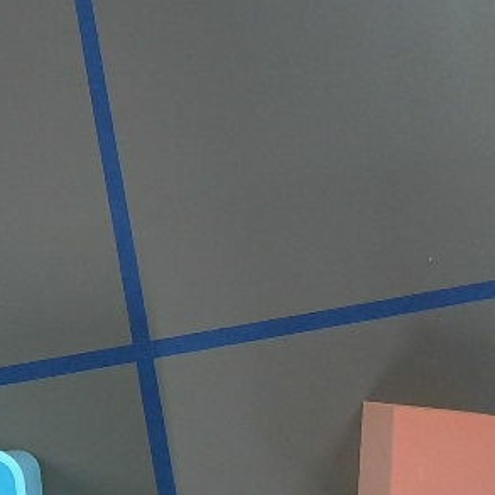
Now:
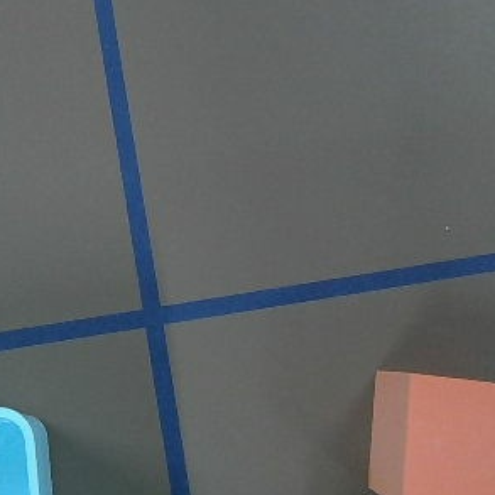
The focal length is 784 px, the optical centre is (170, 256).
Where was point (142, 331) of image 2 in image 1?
[133, 366]
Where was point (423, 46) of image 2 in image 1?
[404, 81]
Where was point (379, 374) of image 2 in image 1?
[365, 404]
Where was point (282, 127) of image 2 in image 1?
[267, 163]
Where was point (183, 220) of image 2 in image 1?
[171, 255]
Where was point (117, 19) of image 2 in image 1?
[104, 59]
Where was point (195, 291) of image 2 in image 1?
[183, 325]
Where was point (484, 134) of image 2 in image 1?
[465, 166]
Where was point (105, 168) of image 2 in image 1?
[94, 205]
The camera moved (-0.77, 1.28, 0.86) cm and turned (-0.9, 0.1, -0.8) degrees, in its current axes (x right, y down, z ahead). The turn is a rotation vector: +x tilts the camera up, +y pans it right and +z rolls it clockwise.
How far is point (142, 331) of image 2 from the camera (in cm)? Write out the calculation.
In image 1: (133, 366)
Lens distortion: small
Without the rotation = (133, 366) rotated by (0.9, -0.1, 0.8) degrees = (130, 353)
Disparity in y = 353 − 331 = 22 px
Pixels from centre = 353 − 256 = 97 px
Depth = (focal length × move down − pixels from centre × move ahead) ÷ disparity = (784 × 1.28 − 97 × 0.86) ÷ 22 = (1003.52 − 83.42) ÷ 22 = 920.1 ÷ 22 = 41.8 cm
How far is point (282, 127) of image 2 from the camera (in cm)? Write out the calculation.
In image 1: (267, 163)
Lens distortion: small
Without the rotation = (267, 163) rotated by (0.9, -0.1, 0.8) degrees = (267, 152)
Disparity in y = 152 − 127 = 25 px
Pixels from centre = 152 − 256 = -104 px
Depth = (focal length × move down − pixels from centre × move ahead) ÷ disparity = (784 × 1.28 − (-104) × 0.86) ÷ 25 = (1003.52 − (-89.44)) ÷ 25 = 1092.96 ÷ 25 = 43.7 cm
